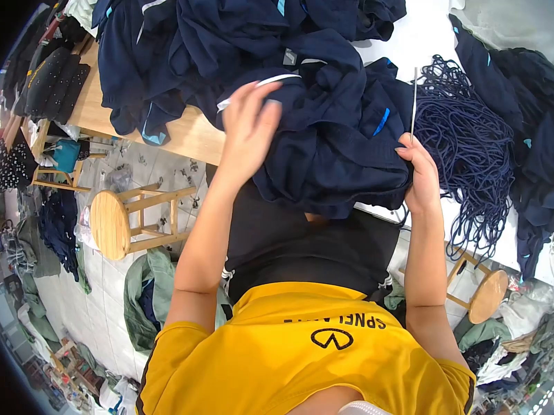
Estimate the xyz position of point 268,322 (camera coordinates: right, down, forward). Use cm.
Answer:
(-1.2, 12.9, 21.5)

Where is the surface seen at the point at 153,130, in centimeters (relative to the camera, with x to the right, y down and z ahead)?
(-30.7, -18.4, 43.7)

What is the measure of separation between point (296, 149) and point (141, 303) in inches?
52.02

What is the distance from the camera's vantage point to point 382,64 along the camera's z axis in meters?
0.352

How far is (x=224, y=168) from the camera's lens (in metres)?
0.258

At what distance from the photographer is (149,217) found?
4.112 feet

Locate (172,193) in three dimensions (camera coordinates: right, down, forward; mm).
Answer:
(-549, -70, 1020)

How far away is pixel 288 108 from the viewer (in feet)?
1.113

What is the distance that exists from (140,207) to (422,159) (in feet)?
3.084

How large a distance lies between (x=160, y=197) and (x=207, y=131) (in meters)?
0.591

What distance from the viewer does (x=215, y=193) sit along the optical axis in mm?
264

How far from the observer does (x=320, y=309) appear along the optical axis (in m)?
0.231

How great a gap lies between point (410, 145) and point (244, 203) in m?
0.411

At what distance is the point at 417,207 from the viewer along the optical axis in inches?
10.46

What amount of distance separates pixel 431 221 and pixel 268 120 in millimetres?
268

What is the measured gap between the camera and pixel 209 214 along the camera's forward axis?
26.9 centimetres

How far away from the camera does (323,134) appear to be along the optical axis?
0.347 metres
